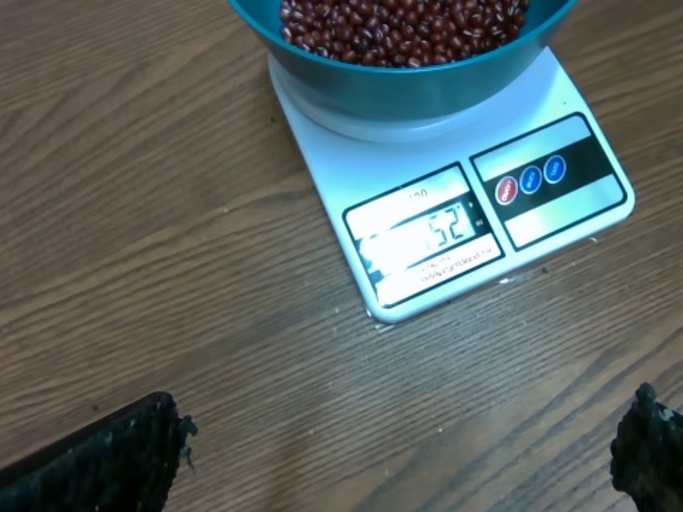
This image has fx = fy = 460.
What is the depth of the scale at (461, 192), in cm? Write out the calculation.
True size ≈ 15.0 cm
Opposite edges: (322, 196), (576, 87)
Size in the image = sqrt((576 - 322)^2 + (196 - 87)^2) = 276 px
Distance from the camera = focal length * true size / size in the image = 460 * 15.0 / 276 = 25.0 cm
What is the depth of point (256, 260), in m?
0.252
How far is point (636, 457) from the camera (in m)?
0.094
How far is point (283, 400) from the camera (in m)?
0.232
